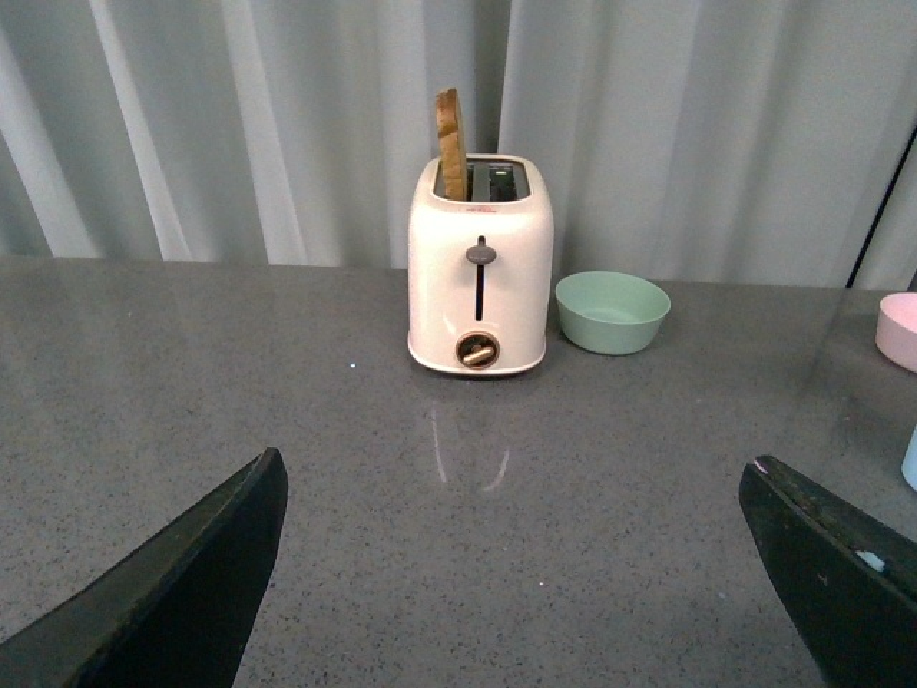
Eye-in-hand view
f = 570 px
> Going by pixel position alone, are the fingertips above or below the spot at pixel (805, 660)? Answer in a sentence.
In the picture, the fingertips are above the spot at pixel (805, 660).
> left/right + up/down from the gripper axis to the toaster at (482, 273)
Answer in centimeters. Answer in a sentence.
To line the gripper up with the toaster at (482, 273) in its own frame, it should move 1.2 cm to the right and 11.2 cm down.
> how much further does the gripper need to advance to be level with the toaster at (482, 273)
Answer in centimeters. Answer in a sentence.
The remaining forward travel before the fingers are even with the toaster at (482, 273) is 36.7 cm.
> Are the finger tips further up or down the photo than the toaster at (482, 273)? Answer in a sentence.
The finger tips are further down in the photo.
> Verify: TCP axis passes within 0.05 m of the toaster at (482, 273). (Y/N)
N
